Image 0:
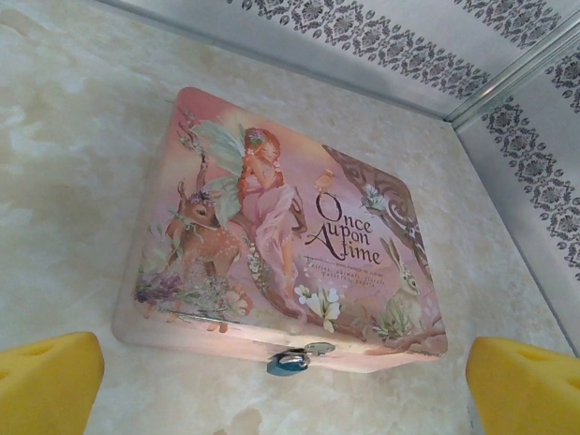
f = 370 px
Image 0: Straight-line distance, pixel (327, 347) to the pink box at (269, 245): 8 cm.
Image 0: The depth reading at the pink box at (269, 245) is 25 cm.
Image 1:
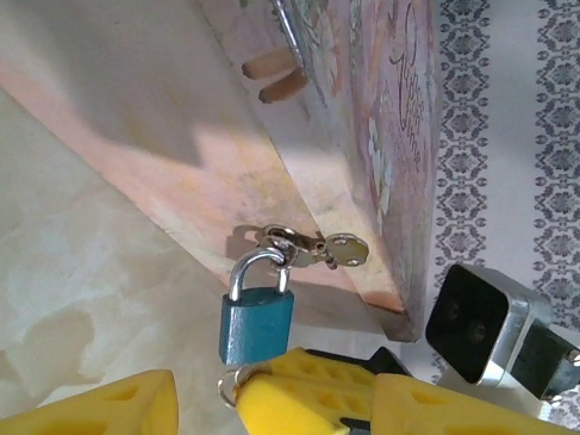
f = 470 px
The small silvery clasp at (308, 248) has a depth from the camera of 16 cm.
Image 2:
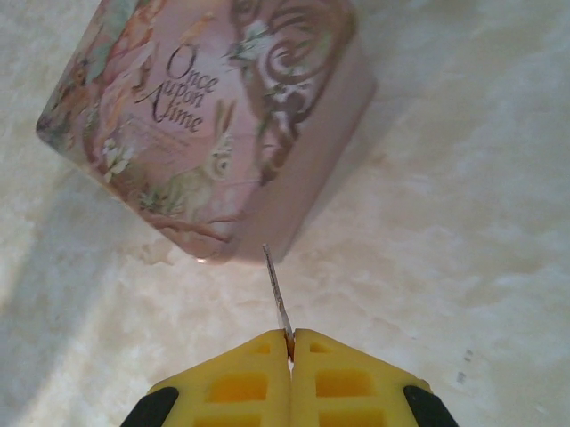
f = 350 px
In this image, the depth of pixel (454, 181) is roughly 24 cm.
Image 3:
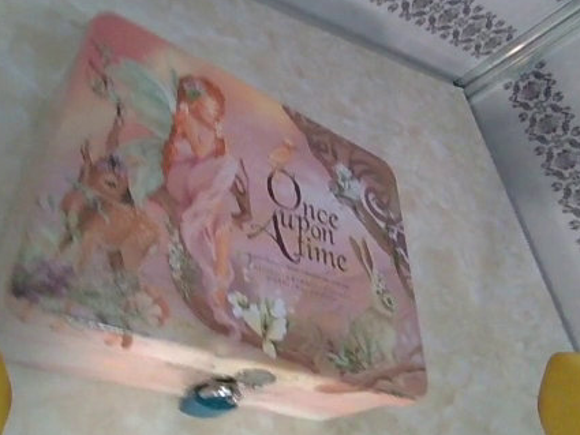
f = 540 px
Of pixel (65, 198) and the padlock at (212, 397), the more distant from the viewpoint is the padlock at (212, 397).
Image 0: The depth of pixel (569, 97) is 67 cm.
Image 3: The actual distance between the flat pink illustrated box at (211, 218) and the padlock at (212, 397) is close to 9 cm.
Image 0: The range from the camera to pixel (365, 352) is 26 cm.
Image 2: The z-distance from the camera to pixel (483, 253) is 22 cm.
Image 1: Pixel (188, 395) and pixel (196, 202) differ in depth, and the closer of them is pixel (196, 202).
